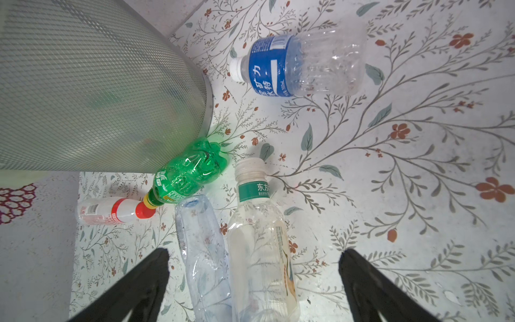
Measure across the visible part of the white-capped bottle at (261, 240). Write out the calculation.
Real size ~ 6.5 cm
Endpoints: (227, 243), (287, 238)
Apparent size = sqrt((287 - 227)**2 + (243 - 238)**2) = 60 px
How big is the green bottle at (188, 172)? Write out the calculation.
Real size ~ 16.1 cm
Endpoints: (148, 207), (220, 146)
Apparent size = sqrt((220 - 148)**2 + (207 - 146)**2) = 94 px
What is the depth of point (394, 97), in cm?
18.7
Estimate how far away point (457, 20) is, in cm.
17.1
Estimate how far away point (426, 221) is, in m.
0.16
